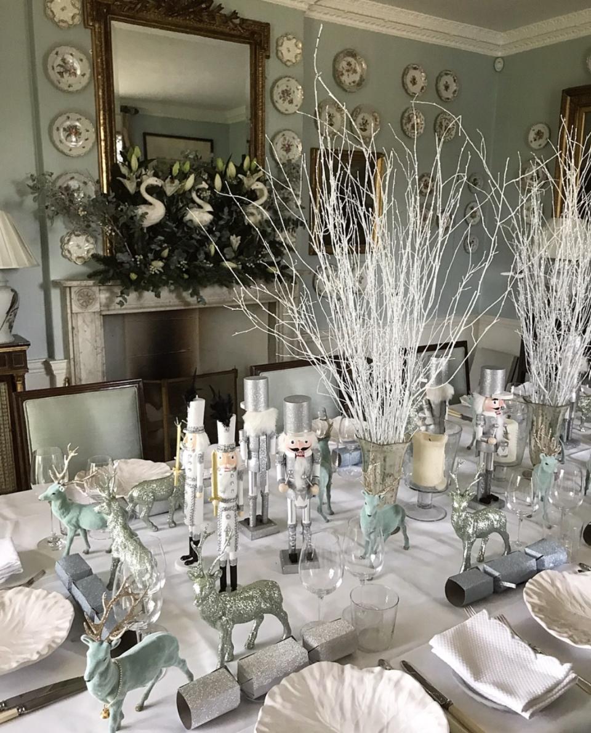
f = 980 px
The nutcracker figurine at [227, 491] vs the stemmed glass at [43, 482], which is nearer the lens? nutcracker figurine
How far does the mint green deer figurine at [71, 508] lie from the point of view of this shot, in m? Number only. 1.80
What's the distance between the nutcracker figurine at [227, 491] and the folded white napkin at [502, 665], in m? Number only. 0.54
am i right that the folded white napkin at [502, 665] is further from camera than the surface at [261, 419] no
